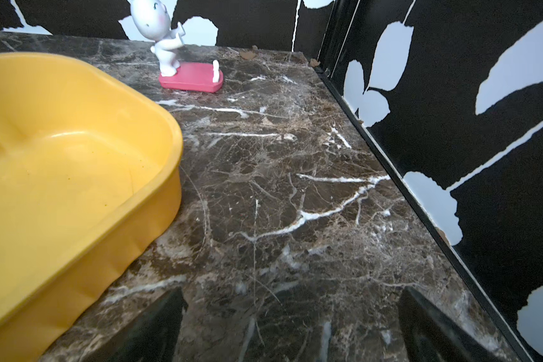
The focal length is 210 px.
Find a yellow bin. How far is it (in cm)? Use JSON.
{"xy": [84, 145], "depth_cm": 19.4}
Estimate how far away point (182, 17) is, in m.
0.336
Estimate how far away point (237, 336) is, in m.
0.137
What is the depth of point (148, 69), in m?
0.286
